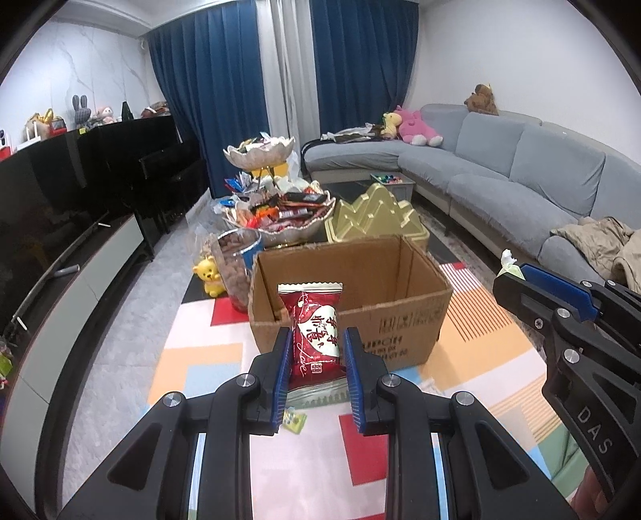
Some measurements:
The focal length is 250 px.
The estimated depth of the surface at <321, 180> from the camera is 1890 mm.
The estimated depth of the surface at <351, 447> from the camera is 253 mm.
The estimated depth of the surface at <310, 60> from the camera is 1869 mm.
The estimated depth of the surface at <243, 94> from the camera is 1942 mm.
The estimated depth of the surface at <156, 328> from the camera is 989 mm.
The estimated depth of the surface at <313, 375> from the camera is 99 mm.
